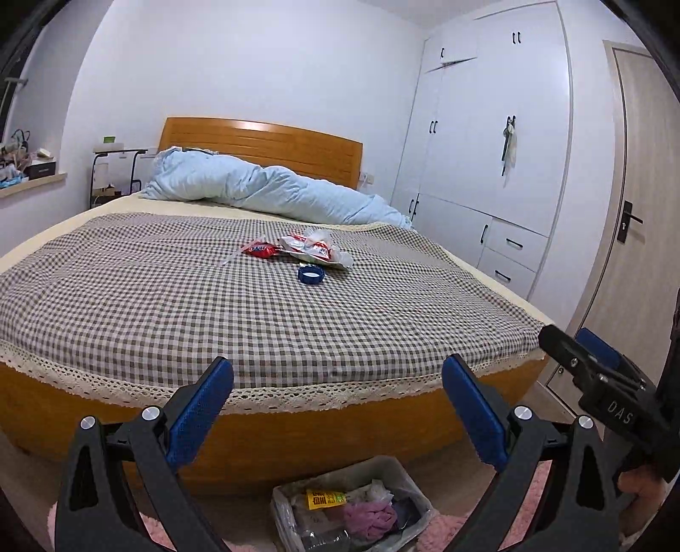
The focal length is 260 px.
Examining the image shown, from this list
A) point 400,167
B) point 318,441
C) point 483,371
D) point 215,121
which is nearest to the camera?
point 318,441

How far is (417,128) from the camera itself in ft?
6.881

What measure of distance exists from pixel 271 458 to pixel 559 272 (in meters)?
1.428

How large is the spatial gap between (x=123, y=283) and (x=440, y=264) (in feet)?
3.185

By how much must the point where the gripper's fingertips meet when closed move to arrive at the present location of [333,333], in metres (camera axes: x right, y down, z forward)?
(-0.004, 0.035, 0.242)

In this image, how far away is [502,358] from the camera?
0.453 metres

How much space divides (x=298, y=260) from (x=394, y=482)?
57.1cm

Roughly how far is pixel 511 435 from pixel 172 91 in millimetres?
2624

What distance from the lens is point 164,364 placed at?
9.77 inches

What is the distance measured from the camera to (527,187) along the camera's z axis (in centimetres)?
111.5

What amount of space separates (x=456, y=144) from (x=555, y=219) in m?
1.015

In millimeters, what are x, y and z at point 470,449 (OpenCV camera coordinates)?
(459, 564, 680)

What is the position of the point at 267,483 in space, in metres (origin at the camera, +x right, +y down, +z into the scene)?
(-0.133, 0.385, 0.389)

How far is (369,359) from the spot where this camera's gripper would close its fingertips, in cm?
22.4

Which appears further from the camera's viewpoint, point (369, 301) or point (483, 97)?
point (483, 97)

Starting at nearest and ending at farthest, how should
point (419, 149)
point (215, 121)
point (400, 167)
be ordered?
point (215, 121) < point (419, 149) < point (400, 167)

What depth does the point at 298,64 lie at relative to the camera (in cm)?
168.9

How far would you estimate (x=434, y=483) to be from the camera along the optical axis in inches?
21.98

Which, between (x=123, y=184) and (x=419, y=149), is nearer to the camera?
(x=123, y=184)

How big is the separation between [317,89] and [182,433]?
2.535 metres

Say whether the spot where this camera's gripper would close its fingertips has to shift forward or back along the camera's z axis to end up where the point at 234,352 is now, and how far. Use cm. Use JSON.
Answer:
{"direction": "forward", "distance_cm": 16.0}

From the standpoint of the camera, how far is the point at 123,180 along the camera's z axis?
4.556ft

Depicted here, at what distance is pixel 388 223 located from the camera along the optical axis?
3.873 feet

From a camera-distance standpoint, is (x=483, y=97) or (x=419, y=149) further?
(x=419, y=149)

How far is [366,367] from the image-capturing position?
33.3 cm

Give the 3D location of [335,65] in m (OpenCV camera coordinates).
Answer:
(-0.010, -2.025, 1.778)

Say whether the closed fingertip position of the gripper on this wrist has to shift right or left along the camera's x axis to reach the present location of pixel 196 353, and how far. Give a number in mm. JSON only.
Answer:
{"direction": "left", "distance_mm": 166}
